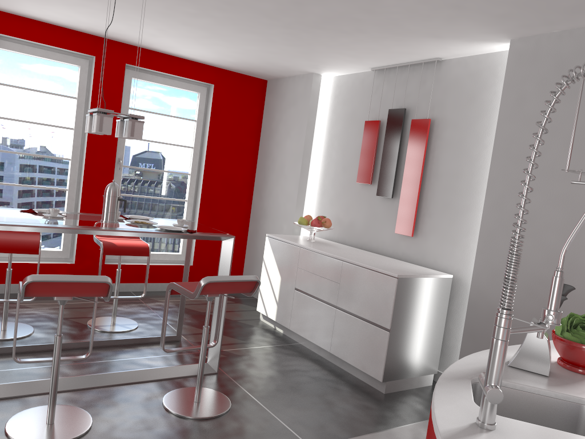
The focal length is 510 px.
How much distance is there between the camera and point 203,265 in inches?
237

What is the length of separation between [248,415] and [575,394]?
6.42 feet

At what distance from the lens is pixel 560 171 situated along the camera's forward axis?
3.15 meters

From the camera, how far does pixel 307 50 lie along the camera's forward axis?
4.49 metres

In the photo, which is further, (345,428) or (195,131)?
(195,131)

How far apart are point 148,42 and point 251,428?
12.5 ft

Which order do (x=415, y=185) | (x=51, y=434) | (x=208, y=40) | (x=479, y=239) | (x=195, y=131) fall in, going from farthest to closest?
(x=195, y=131) > (x=208, y=40) > (x=415, y=185) > (x=479, y=239) > (x=51, y=434)

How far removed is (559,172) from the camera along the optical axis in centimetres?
316

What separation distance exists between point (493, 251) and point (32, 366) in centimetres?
320

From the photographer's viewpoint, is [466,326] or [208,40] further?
[208,40]

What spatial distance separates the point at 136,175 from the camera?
5.56 m

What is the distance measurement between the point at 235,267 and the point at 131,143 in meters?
1.93

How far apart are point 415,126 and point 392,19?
3.82ft

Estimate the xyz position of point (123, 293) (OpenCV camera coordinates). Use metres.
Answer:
(-1.82, 0.79, 5.44)

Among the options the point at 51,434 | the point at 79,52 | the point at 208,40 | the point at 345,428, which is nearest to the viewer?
the point at 51,434

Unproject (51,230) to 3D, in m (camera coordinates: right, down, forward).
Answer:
(-1.40, 0.06, 2.94)

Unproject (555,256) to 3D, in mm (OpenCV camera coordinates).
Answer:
(1631, 232, 3141)

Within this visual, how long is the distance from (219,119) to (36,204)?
7.06 ft

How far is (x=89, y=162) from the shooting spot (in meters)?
5.15

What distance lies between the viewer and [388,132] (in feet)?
15.2

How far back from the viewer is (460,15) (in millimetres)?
3168

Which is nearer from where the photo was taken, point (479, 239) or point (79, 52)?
point (479, 239)

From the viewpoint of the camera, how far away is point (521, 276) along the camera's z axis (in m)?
3.31
